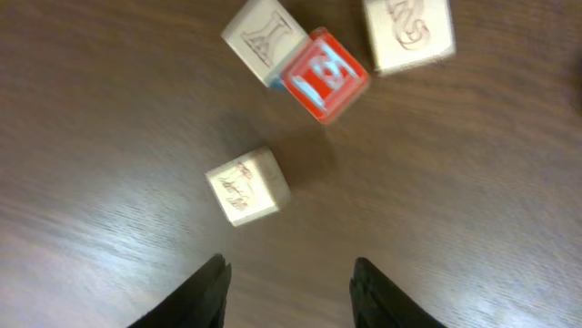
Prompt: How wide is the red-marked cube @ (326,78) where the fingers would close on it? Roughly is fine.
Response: 3 cm

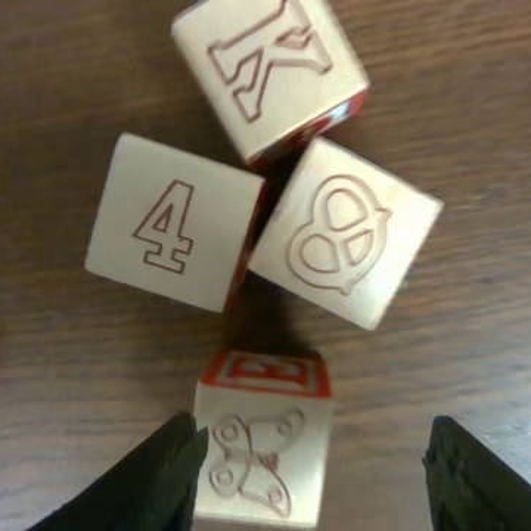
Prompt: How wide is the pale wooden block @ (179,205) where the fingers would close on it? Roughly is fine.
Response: 3 cm

